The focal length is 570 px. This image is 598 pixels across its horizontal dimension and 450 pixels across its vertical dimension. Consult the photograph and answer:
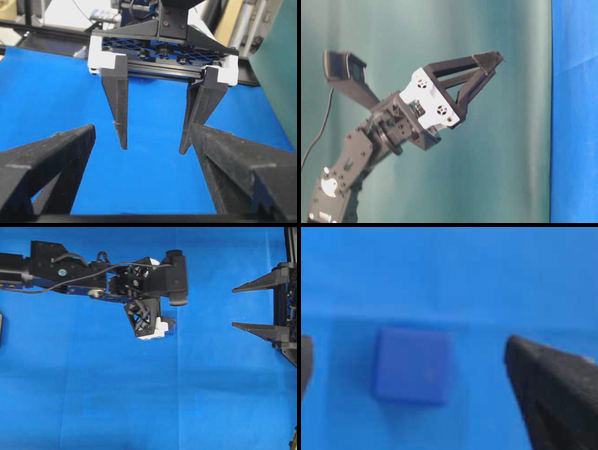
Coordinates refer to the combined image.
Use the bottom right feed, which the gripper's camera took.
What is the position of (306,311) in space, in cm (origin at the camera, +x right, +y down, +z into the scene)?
(-8.3, -1.6, 32.4)

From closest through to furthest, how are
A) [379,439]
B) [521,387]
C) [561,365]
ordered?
1. [561,365]
2. [521,387]
3. [379,439]

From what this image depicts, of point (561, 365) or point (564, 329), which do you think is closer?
point (561, 365)

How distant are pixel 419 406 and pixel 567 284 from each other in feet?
0.370

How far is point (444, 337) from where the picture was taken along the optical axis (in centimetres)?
29.3

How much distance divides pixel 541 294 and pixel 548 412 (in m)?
0.205

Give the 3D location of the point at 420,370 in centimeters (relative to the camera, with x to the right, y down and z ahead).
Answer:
(-1.5, 1.6, 28.8)

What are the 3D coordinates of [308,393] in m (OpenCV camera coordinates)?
(-0.080, 0.031, 0.320)

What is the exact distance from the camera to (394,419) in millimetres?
324

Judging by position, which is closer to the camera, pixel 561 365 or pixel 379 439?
pixel 561 365

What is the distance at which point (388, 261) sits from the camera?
333 millimetres

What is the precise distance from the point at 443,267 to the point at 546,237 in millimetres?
64

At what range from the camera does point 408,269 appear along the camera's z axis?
0.333 metres

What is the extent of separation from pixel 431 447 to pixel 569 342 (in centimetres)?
10.1

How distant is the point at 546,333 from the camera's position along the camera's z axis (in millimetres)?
337

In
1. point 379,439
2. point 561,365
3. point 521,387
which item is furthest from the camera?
point 379,439

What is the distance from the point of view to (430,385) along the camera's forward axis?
288mm

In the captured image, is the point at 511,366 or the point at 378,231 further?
the point at 378,231

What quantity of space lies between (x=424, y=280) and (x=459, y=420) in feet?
0.272

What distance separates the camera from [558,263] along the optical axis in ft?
1.123

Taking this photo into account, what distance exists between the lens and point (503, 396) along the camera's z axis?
331 millimetres

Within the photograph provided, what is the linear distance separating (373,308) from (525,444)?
11.6 cm

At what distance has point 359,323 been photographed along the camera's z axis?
0.327m
